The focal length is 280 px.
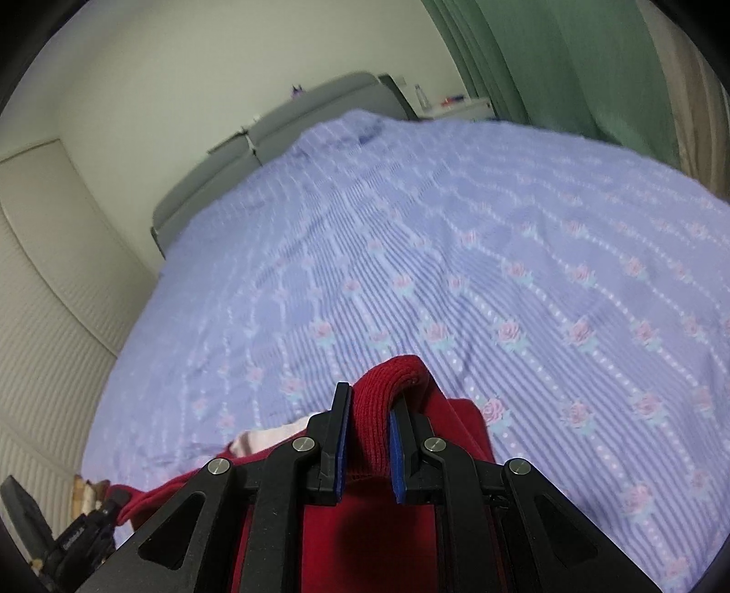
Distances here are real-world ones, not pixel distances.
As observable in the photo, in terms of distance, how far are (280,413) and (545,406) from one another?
0.761ft

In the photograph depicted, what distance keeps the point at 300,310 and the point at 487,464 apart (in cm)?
31.0

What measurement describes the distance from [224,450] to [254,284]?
0.300 m

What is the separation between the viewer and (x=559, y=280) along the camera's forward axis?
0.695 feet

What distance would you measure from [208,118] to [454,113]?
1.638 meters

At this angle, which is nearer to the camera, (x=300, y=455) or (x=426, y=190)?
(x=300, y=455)

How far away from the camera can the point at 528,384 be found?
0.562 feet

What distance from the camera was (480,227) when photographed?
0.308 metres

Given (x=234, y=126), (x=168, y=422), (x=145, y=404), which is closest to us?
(x=168, y=422)

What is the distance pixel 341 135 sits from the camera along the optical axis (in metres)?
1.031

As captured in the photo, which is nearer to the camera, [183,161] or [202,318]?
[202,318]

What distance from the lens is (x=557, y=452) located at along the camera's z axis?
132 mm

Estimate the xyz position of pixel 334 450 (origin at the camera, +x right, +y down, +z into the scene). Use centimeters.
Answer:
(-0.9, 4.4, 7.2)

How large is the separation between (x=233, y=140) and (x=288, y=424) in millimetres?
1838

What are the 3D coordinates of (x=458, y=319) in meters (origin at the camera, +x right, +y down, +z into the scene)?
(0.082, 0.019, 0.238)

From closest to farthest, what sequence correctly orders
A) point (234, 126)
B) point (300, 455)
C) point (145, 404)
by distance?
point (300, 455) → point (145, 404) → point (234, 126)

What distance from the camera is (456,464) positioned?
6.4cm

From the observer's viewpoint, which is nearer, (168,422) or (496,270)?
(496,270)

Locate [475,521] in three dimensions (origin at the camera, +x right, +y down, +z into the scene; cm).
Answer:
(2.4, 4.9, 4.4)

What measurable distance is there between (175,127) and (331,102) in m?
1.125

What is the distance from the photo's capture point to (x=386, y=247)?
1.189 ft

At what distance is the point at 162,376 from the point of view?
0.432m

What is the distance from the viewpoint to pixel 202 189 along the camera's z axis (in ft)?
4.833
